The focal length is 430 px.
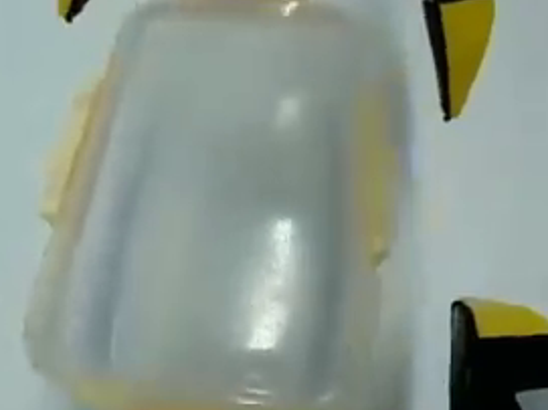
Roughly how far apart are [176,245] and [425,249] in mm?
124

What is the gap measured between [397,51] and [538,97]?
108mm

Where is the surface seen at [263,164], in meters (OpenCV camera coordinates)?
(-0.005, -0.021, 0.226)

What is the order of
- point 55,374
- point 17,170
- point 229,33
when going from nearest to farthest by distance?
point 55,374
point 17,170
point 229,33

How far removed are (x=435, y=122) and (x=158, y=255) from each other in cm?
17.1

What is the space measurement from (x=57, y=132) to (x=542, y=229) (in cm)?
29.1

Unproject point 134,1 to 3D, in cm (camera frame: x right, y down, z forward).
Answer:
(-10.0, -14.7, 27.4)

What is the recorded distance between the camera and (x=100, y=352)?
186 millimetres

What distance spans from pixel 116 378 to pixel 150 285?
1.95 inches

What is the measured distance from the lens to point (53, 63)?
9.88 inches

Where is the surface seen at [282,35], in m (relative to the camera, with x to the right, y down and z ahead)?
(0.007, -0.108, 0.262)

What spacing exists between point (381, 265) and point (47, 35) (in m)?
0.27

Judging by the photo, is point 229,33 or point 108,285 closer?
point 108,285

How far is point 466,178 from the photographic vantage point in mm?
225

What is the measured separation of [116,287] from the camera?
0.20 m

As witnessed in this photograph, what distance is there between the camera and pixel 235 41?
0.26 metres

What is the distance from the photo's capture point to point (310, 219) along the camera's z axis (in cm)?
21.5

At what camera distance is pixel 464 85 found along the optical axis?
143 millimetres

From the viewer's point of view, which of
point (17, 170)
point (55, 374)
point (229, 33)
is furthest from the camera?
point (229, 33)

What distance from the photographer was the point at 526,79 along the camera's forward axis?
254 mm

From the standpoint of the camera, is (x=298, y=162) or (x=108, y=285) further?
(x=298, y=162)

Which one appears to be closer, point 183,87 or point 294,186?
point 294,186

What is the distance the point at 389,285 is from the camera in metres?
0.20
